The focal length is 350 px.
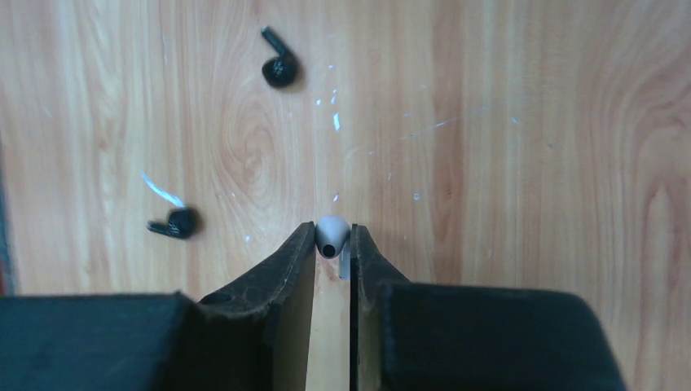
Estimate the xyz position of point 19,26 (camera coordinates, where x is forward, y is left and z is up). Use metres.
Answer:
(0.200, 0.185, 0.096)

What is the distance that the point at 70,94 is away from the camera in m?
0.200

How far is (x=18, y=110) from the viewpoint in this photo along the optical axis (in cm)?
20.7

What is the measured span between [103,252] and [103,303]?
0.215 metres

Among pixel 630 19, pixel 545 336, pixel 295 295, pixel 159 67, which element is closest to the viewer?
pixel 545 336

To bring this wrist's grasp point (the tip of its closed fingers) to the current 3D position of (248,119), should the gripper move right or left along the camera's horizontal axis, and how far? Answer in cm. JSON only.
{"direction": "left", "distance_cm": 4.3}

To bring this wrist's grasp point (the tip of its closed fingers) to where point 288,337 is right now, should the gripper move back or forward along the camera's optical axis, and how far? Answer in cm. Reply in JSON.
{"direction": "back", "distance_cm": 7.0}

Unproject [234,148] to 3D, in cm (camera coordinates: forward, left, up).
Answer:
(18.6, 5.7, 2.4)

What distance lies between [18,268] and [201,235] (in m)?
0.135

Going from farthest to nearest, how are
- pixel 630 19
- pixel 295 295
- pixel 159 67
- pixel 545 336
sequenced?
pixel 159 67, pixel 630 19, pixel 295 295, pixel 545 336

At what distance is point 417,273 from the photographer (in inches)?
6.94

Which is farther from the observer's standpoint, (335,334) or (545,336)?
(335,334)

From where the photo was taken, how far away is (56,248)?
0.707 ft

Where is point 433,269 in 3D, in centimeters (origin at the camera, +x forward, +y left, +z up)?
(17.4, -4.6, -3.8)

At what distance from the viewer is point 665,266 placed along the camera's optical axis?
15.6cm

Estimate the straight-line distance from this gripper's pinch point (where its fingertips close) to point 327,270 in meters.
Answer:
0.042

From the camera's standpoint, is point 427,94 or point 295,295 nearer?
point 295,295

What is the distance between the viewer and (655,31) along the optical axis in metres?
0.145

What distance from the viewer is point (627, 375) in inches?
6.45

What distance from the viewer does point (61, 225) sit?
21.2 centimetres

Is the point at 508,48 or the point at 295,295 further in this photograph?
the point at 508,48

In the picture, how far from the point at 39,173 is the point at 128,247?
0.072m

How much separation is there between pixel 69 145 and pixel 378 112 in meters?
0.182

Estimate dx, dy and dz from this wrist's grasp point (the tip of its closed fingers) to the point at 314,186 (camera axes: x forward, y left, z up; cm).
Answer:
(3.1, 0.8, 2.1)

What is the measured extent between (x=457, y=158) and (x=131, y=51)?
182 millimetres

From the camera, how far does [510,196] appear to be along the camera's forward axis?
164 millimetres

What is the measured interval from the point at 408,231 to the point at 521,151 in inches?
2.53
